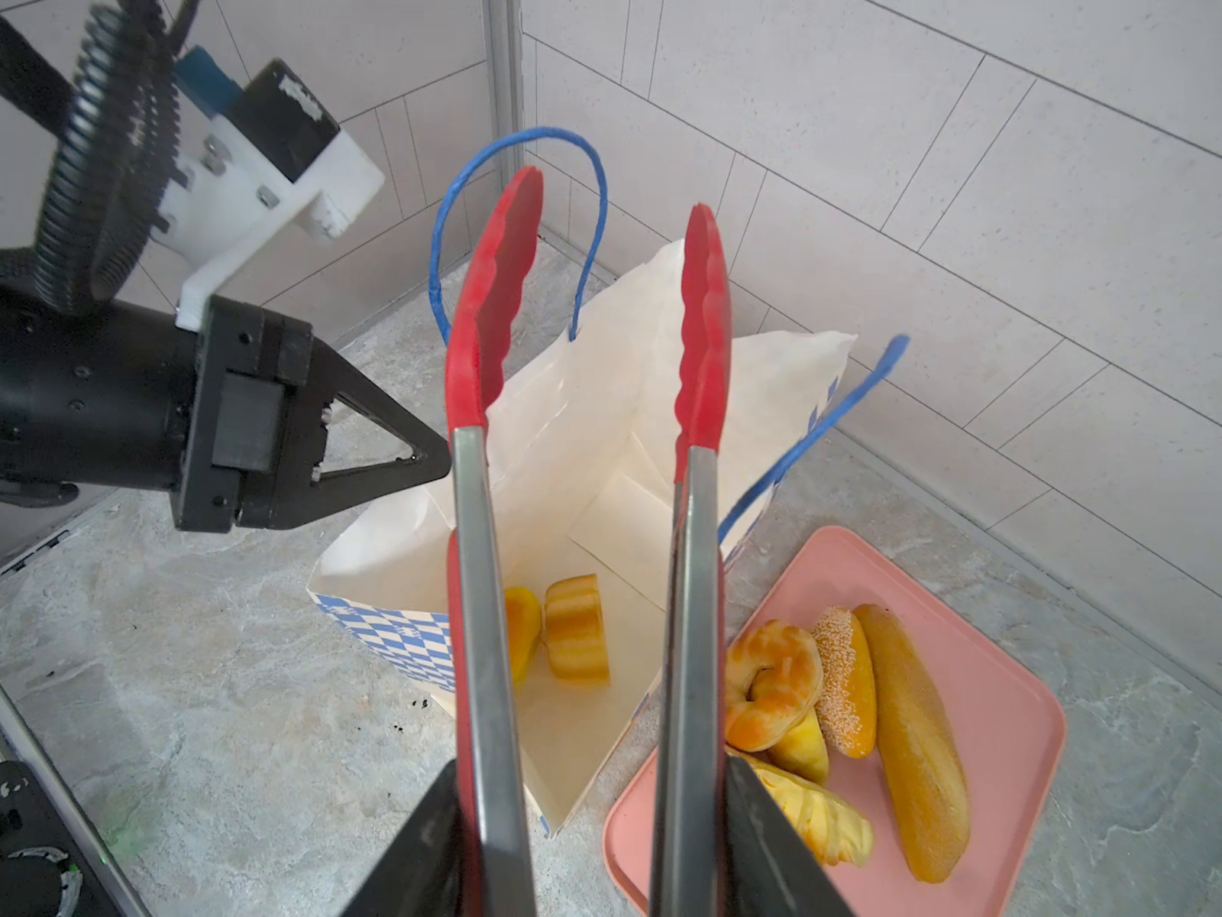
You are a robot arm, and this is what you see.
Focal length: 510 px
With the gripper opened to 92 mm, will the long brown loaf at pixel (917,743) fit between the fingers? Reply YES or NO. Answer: YES.
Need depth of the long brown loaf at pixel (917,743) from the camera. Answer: 409 mm.
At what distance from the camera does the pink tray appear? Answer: 473 mm.
